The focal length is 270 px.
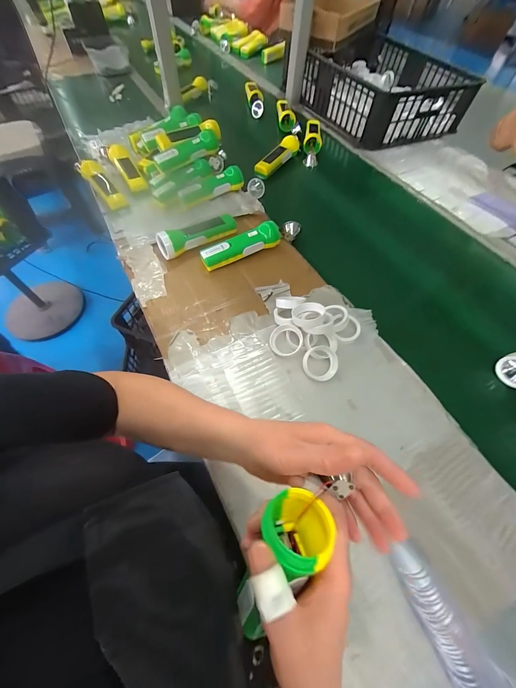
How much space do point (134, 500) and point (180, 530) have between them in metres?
0.050

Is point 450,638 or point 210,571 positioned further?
point 450,638

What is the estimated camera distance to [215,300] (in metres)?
0.500

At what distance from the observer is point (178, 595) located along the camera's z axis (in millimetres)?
186

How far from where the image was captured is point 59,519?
0.161 metres

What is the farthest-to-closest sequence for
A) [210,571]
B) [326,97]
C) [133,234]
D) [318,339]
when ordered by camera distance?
[326,97], [133,234], [318,339], [210,571]

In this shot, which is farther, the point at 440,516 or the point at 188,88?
the point at 188,88

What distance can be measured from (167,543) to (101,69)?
1.518m

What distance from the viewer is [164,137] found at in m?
0.639

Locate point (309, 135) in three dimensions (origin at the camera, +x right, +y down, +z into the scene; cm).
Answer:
(15.4, -62.2, 80.1)

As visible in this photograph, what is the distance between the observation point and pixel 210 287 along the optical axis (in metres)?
0.519

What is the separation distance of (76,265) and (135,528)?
6.412 feet

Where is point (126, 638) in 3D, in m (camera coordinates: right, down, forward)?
(-0.072, 0.161, 0.147)

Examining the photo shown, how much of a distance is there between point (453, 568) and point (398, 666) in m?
0.111

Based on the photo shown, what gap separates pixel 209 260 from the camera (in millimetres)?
522

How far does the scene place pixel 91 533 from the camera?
0.549 feet

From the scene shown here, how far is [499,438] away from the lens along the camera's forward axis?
1.435 ft

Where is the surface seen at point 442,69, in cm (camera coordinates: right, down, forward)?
(61.1, -91.1, 88.9)

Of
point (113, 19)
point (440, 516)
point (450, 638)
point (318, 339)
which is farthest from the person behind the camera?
point (113, 19)

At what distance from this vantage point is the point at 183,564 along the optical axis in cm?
20.5

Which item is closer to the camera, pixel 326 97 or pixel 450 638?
pixel 450 638

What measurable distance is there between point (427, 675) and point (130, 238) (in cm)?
78.1

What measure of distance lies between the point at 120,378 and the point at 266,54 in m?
1.618
